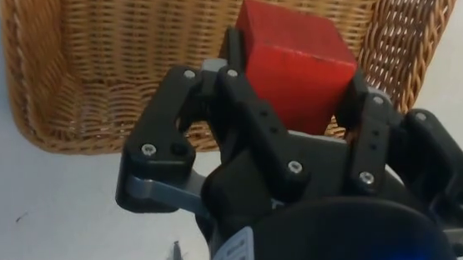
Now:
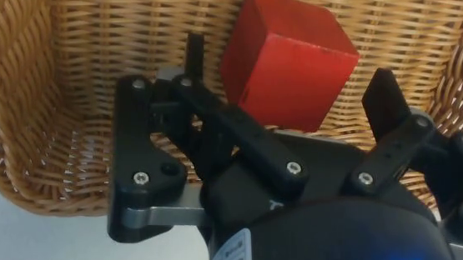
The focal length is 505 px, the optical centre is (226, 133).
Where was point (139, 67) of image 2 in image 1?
[126, 40]
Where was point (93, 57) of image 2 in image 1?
[91, 32]
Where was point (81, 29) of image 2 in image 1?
[82, 10]
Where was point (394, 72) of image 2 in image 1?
hidden
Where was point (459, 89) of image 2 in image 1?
[374, 57]
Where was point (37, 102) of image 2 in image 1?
[49, 65]
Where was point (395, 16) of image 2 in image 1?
[320, 0]
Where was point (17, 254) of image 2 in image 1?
[24, 205]
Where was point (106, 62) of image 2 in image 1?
[100, 36]
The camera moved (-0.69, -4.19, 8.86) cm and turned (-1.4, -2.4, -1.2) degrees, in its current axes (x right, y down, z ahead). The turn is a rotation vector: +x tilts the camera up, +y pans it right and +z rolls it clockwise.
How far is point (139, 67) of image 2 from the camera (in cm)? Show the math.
In image 1: (126, 40)
Lens distortion: small
Corrected for the turn = (126, 40) rotated by (1.4, 2.4, 1.2) degrees = (149, 26)
Shift in y = 26 - 67 = -41 px
Pixels from centre = 26 - 133 = -107 px
Depth = (focal length * move down - pixels from centre * move ahead) / shift = (505 * (-4.19) - (-107) * 8.86) / (-41) = (-2115.95 - (-948.02)) / (-41) = -1167.93 / (-41) = 28.5 cm
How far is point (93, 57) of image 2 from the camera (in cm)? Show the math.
In image 1: (91, 32)
Lens distortion: small
Corrected for the turn = (91, 32) rotated by (1.4, 2.4, 1.2) degrees = (115, 18)
Shift in y = 18 - 57 = -39 px
Pixels from centre = 18 - 133 = -115 px
Depth = (focal length * move down - pixels from centre * move ahead) / shift = (505 * (-4.19) - (-115) * 8.86) / (-39) = (-2115.95 - (-1018.9)) / (-39) = -1097.05 / (-39) = 28.1 cm
